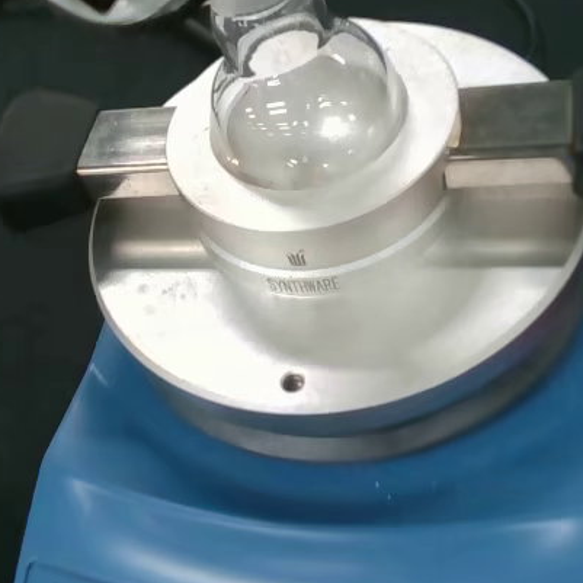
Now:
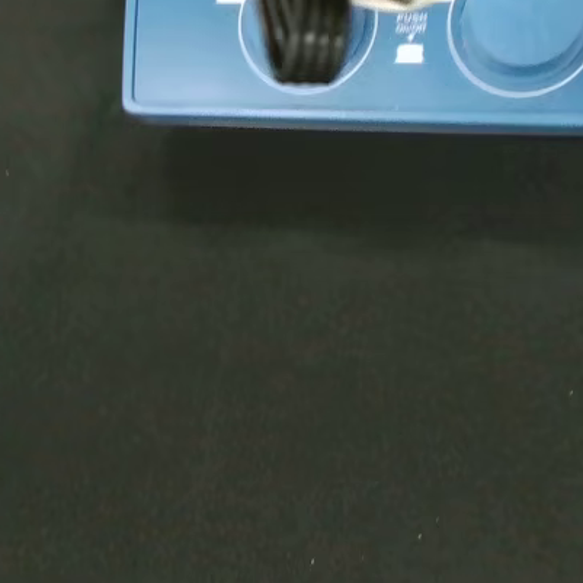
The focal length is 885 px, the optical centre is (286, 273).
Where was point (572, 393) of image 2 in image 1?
out of view
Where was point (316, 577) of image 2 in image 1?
out of view
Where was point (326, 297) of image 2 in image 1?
out of view
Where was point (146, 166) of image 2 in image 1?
out of view
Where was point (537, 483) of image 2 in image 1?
out of view
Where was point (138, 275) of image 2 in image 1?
out of view
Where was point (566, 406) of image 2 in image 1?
out of view
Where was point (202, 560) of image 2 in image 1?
out of view
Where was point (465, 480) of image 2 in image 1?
out of view
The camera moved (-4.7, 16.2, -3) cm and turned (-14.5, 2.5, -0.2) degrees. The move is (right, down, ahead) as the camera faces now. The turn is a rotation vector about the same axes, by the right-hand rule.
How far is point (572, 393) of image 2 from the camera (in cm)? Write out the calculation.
Same point in image 1: out of view, so can't triangulate
Depth by eye ~ 26.4 cm
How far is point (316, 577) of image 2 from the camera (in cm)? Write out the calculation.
Same point in image 1: out of view, so can't triangulate
Depth by eye ~ 25.6 cm
